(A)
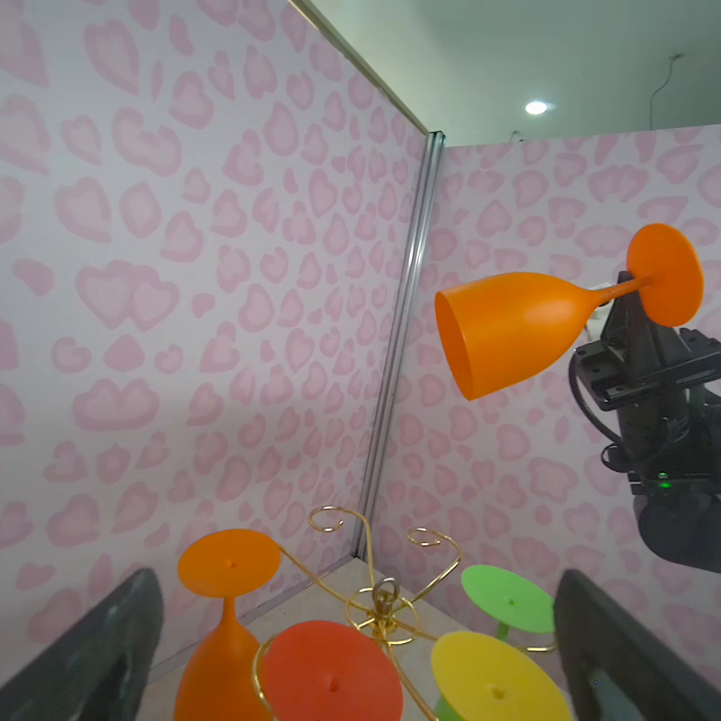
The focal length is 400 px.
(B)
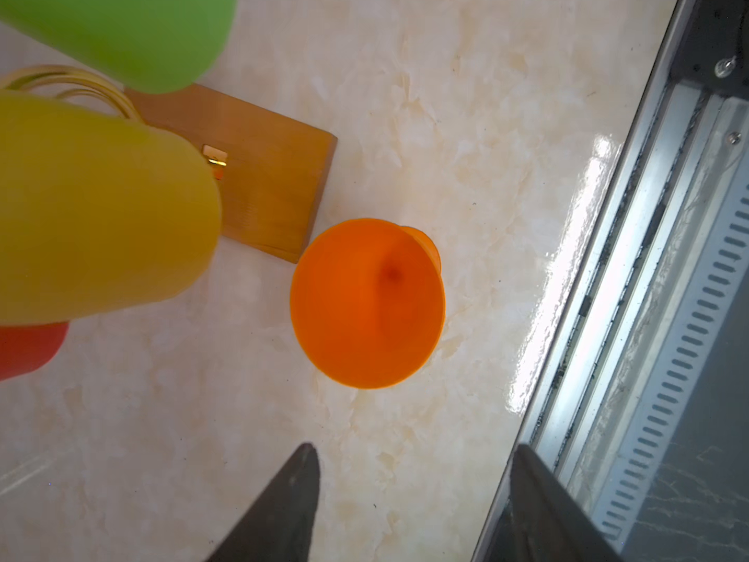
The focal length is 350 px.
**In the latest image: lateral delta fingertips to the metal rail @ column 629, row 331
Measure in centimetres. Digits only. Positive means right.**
20.7

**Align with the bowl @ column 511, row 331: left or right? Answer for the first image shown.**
right

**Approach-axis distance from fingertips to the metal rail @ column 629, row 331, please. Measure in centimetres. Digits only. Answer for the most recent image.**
20.2

